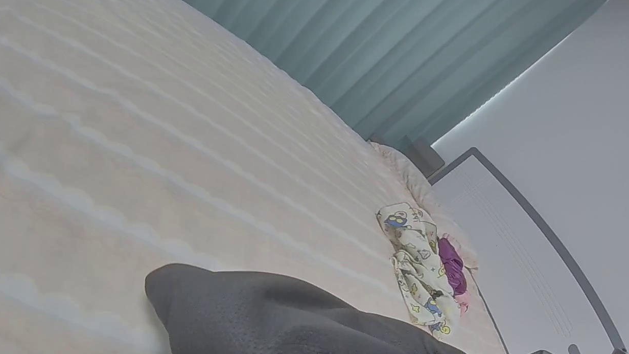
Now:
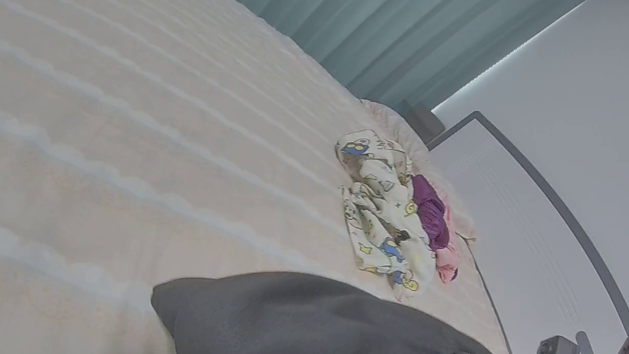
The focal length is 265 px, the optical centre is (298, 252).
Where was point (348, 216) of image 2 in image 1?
[400, 282]
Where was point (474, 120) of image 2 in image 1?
[472, 157]
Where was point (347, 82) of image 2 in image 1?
[356, 124]
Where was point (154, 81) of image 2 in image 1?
[274, 194]
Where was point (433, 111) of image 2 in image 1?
[432, 146]
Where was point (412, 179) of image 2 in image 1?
[438, 241]
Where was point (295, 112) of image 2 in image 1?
[347, 189]
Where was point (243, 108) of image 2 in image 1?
[324, 203]
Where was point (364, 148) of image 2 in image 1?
[404, 221]
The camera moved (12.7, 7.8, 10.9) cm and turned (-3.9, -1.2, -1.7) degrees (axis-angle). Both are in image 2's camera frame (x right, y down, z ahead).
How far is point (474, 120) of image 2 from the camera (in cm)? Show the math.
Match in image 1: (472, 157)
Lens distortion: too large to triangulate
Estimated depth ≈ 114.6 cm
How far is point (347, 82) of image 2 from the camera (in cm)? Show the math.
Match in image 1: (356, 124)
Lens distortion: too large to triangulate
Estimated depth ≈ 135.9 cm
